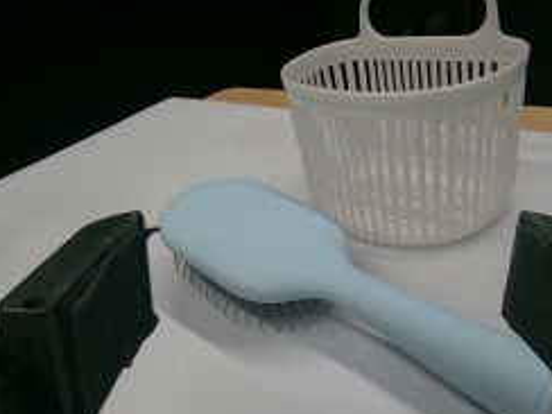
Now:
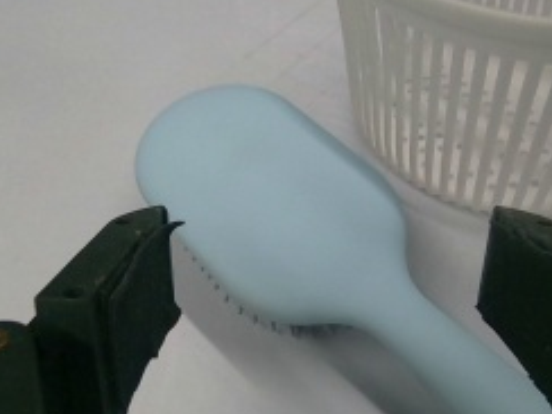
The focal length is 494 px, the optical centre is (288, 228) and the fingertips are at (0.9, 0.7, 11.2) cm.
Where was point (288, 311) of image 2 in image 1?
[267, 292]
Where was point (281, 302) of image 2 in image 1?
[265, 282]
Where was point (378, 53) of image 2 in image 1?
[326, 141]
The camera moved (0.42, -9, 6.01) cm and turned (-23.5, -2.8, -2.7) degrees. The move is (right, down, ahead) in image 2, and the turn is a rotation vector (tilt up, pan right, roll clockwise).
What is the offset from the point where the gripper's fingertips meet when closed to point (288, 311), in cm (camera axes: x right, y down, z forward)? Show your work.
In image 1: (267, 292)
Lens distortion: small
With the camera's turn undone = (267, 292) rotated by (23.5, 2.8, 2.7) degrees = (293, 85)
Parallax in y = 85 − 311 = -226 px
Pixels from centre = 85 − 228 = -143 px
Depth = (focal length × move down − pixels from centre × move ahead) ÷ parallax = (494 × (-9) − (-143) × 6.01) ÷ (-226) = (-4446 − (-859.43)) ÷ (-226) = -3586.57 ÷ (-226) = 15.9 cm
Right of the camera = (x − centre x) × depth ÷ focal length = (288 − 288) × 15.9 ÷ 494 = 0.0 cm
Down from the camera = (y − centre y) × depth ÷ focal length = (311 − 228) × 15.9 ÷ 494 = 2.7 cm
Offset = (right, down, depth) − fingertips = (0.0, 2.7, 15.9) − (0.9, 0.7, 11.2) = (-0.9, 2.0, 4.7) cm
Between the fingers? no
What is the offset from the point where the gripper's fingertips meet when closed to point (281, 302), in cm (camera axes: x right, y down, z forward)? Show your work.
In image 1: (265, 282)
Lens distortion: small
With the camera's turn undone = (265, 282) rotated by (23.5, 2.8, 2.7) degrees = (291, 74)
Parallax in y = 74 − 302 = -228 px
Pixels from centre = 74 − 228 = -154 px
Depth = (focal length × move down − pixels from centre × move ahead) ÷ parallax = (494 × (-9) − (-154) × 6.01) ÷ (-228) = (-4446 − (-925.54)) ÷ (-228) = -3520.46 ÷ (-228) = 15.4 cm
Right of the camera = (x − centre x) × depth ÷ focal length = (281 − 288) × 15.4 ÷ 494 = -0.2 cm
Down from the camera = (y − centre y) × depth ÷ focal length = (302 − 228) × 15.4 ÷ 494 = 2.3 cm
Offset = (right, down, depth) − fingertips = (-0.2, 2.3, 15.4) − (0.9, 0.7, 11.2) = (-1.1, 1.6, 4.2) cm
Between the fingers? no
